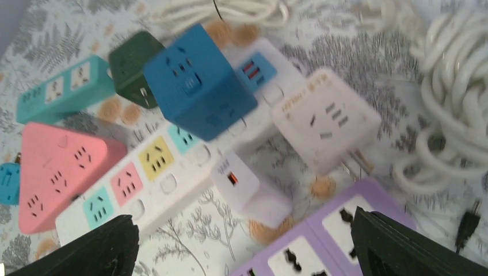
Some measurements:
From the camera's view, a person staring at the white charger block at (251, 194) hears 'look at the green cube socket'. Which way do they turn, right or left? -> left
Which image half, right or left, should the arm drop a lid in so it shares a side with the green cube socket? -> left
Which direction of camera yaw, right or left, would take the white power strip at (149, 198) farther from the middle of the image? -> right
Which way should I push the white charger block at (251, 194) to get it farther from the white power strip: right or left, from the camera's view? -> right
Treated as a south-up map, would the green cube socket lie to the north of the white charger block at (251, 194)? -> no
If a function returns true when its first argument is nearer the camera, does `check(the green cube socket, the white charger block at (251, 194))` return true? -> no
